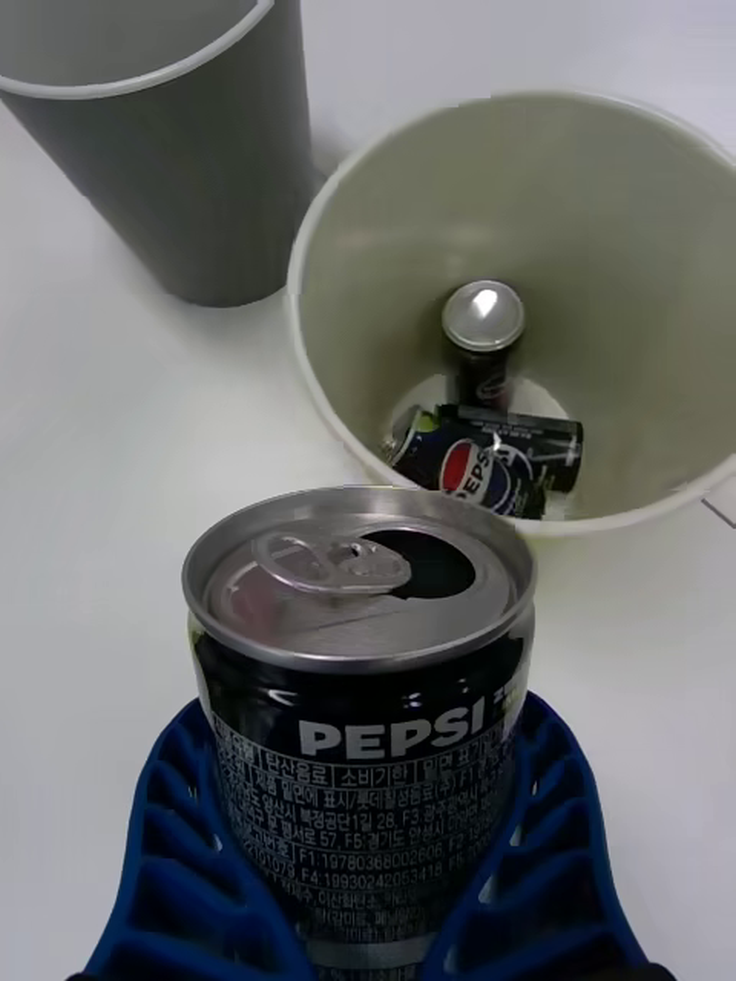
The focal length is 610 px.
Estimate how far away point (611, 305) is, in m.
0.365
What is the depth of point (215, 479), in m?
0.473
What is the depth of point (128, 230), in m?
0.436
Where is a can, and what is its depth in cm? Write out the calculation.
Location: (482, 328)
Edge pixels: (447, 337), (516, 348)
Size in the image = sqrt((516 - 447)**2 + (348 - 337)**2) = 70 px
Actual size ~ 4.4 cm
Depth = focal length * actual size / size in the image = 610 * 4.4 / 70 = 38.3 cm
